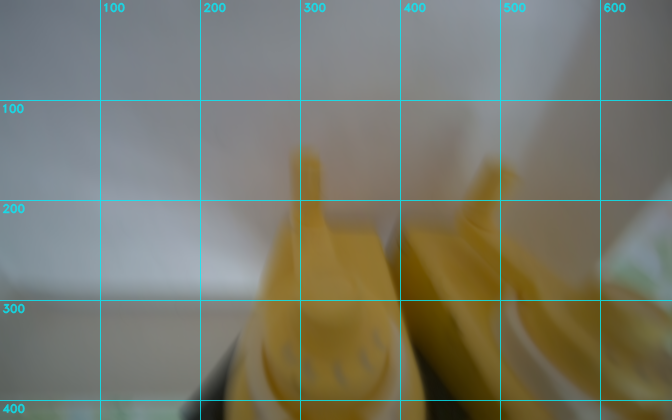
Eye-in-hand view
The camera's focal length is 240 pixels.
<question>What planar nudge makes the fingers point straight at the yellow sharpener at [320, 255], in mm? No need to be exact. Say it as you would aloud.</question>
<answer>Left by three millimetres / up by forty millimetres.</answer>
